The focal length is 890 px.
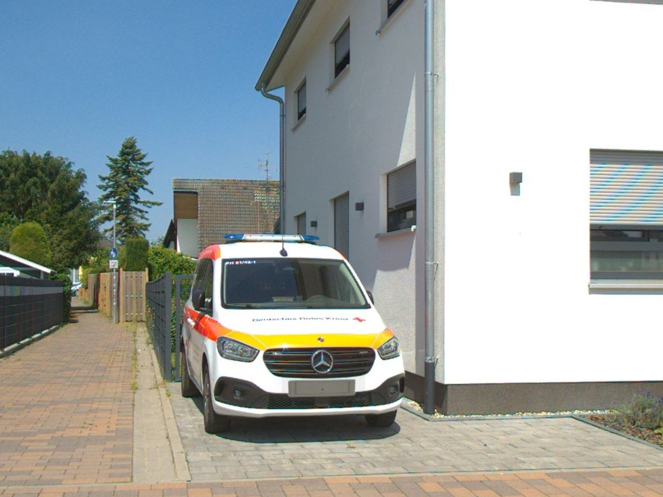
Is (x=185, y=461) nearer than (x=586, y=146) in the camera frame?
Yes

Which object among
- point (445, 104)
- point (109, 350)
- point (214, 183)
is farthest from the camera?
point (214, 183)

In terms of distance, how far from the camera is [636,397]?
859cm

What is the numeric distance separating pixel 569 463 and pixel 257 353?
272 centimetres

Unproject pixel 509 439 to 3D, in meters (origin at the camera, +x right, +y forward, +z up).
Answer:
(1.55, 7.79, -1.59)

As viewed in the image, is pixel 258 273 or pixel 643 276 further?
pixel 258 273

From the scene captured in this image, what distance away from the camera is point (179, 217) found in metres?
64.0

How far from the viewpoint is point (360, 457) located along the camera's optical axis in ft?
23.8

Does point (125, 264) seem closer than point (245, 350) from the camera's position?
No

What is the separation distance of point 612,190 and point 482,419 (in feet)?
9.32

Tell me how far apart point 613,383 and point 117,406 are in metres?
5.54

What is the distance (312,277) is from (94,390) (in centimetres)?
363

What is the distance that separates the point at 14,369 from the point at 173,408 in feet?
19.5

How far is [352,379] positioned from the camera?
770 cm

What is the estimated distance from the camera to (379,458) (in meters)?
7.02

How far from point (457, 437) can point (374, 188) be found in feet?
16.9

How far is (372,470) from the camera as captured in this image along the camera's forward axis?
6.62m

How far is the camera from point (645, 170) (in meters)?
9.83

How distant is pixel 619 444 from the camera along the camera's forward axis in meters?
7.78

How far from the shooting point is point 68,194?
4318 cm

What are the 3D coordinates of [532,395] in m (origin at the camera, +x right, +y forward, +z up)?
(2.12, 9.39, -1.48)

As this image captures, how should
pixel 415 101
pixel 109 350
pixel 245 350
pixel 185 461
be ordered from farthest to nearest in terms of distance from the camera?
pixel 109 350
pixel 415 101
pixel 245 350
pixel 185 461

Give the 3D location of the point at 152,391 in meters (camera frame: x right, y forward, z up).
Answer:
(-2.40, 11.88, -1.82)
